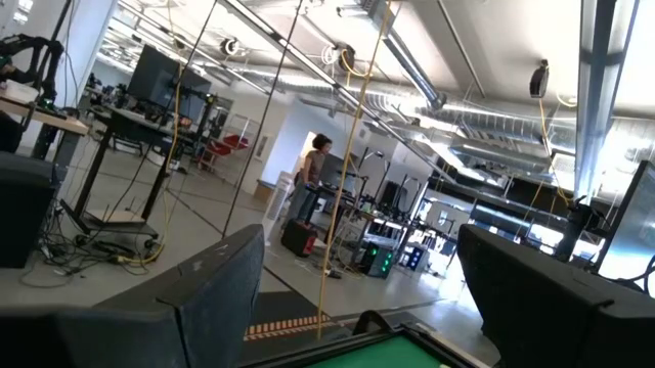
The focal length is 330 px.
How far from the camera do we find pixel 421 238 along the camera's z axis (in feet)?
17.51

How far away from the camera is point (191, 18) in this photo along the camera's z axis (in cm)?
500.4

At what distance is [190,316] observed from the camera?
0.06 meters

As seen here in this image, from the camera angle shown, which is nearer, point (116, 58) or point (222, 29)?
point (116, 58)

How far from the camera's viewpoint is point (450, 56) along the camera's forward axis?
3.87 metres

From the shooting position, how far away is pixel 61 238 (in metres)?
2.29

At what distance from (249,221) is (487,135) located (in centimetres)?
376.0

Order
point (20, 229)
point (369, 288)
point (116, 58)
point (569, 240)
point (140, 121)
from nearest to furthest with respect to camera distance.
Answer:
point (569, 240)
point (20, 229)
point (140, 121)
point (369, 288)
point (116, 58)

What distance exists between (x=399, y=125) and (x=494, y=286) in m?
5.77

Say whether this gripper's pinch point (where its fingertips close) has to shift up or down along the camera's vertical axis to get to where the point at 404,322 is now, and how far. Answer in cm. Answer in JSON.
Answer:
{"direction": "down", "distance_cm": 31.8}

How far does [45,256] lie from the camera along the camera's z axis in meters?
2.03

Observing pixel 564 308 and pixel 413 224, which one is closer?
pixel 564 308

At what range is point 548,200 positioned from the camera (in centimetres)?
490.1

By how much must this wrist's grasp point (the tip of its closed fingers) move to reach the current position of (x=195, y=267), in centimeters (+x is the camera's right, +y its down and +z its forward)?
(-4.1, -0.1, -3.4)

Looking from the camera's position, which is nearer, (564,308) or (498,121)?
(564,308)

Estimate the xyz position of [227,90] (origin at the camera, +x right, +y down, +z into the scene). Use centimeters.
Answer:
(-183.8, -173.7, 592.6)

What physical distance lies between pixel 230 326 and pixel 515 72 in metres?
4.30

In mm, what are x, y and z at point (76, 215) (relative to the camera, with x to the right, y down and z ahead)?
(-1890, 208, 2439)

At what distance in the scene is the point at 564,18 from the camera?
2683 mm

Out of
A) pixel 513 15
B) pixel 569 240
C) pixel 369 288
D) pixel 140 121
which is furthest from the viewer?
pixel 369 288

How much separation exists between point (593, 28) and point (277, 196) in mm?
3472

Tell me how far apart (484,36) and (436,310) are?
3328mm

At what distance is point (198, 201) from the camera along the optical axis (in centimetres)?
471.4

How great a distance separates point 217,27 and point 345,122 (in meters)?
2.67

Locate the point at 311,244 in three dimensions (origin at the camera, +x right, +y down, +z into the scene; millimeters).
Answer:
(-247, 763, 4398)

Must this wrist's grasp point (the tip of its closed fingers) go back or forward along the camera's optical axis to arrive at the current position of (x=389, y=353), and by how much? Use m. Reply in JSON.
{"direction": "forward", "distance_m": 0.549}

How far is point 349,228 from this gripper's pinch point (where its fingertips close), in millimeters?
5019
